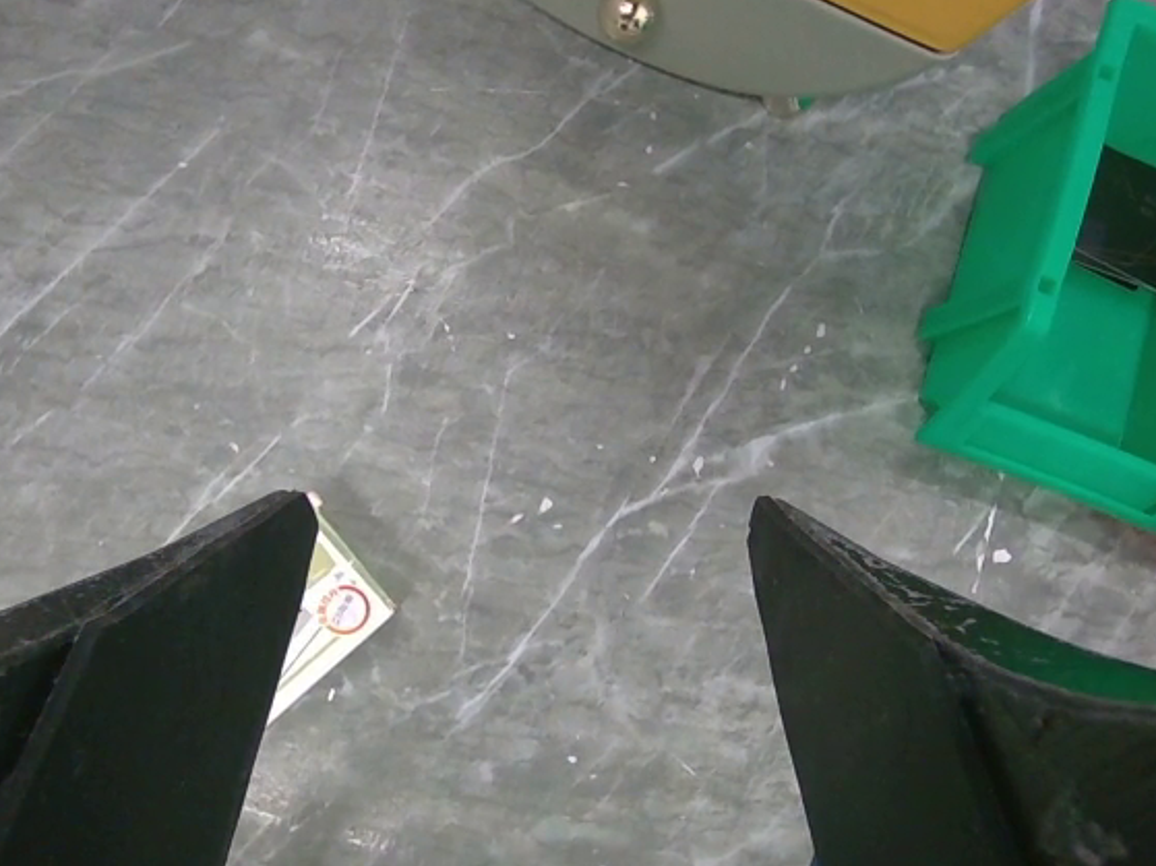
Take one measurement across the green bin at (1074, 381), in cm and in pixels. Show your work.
True size ≈ 17.1 cm
Edge pixels: (1071, 67), (1071, 495)
Size in pixels = 495 − 67 = 428 px
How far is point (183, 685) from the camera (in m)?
0.102
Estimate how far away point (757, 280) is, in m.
0.359
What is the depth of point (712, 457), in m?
0.347
